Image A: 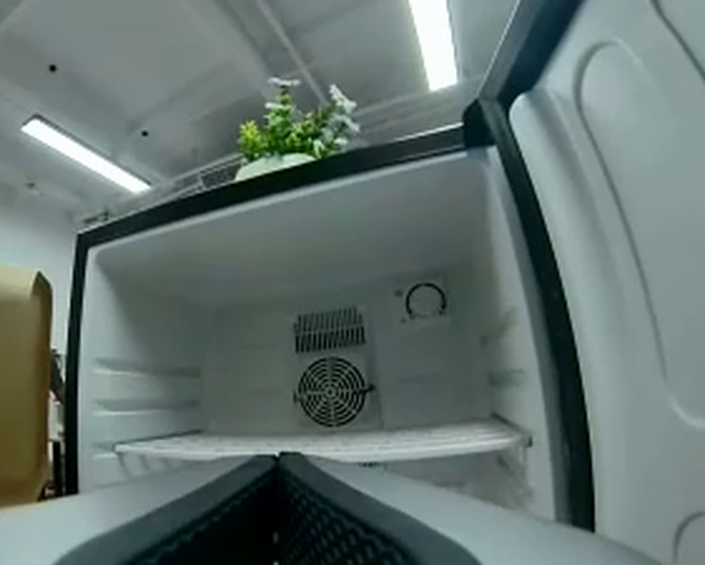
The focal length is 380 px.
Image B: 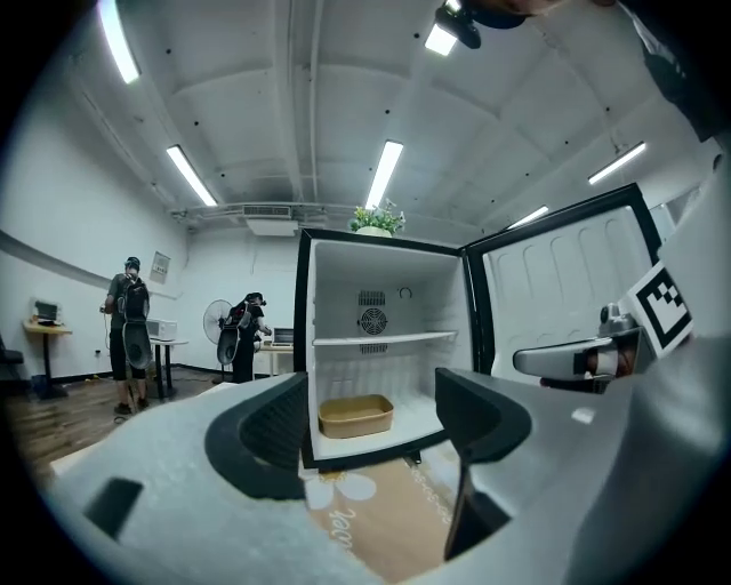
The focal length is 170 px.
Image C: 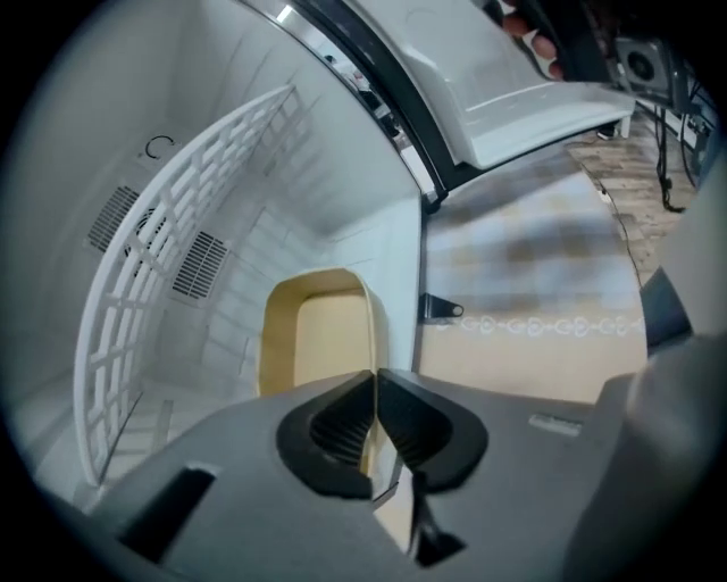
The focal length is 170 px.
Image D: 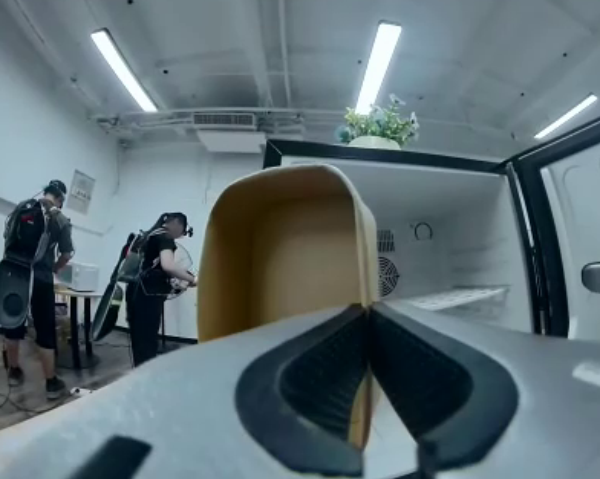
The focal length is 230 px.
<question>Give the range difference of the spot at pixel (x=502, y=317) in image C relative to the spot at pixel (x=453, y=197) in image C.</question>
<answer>about -96 millimeters</answer>
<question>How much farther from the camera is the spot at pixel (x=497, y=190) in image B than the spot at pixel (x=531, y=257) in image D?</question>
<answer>2605 millimeters</answer>
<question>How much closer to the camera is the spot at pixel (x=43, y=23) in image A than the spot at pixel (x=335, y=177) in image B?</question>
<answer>941 millimeters</answer>
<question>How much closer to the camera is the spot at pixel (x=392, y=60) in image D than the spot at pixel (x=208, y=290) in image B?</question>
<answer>643 millimeters</answer>
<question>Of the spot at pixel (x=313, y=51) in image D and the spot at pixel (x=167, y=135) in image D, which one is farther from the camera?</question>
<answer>the spot at pixel (x=167, y=135) in image D</answer>
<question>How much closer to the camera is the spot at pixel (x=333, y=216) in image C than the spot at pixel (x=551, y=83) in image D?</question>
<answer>1408 millimeters</answer>
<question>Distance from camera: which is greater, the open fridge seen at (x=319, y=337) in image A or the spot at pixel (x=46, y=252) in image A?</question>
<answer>the spot at pixel (x=46, y=252) in image A</answer>
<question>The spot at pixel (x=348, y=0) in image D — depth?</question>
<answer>about 1537 millimeters</answer>
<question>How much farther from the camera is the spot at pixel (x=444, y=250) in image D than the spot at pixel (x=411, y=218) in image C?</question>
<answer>246 millimeters</answer>
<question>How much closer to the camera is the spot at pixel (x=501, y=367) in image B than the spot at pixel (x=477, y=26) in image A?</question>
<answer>2447 millimeters</answer>
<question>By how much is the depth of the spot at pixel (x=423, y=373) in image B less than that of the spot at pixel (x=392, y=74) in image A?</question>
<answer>2552 millimeters</answer>
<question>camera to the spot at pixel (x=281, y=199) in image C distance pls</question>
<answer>about 271 millimeters</answer>
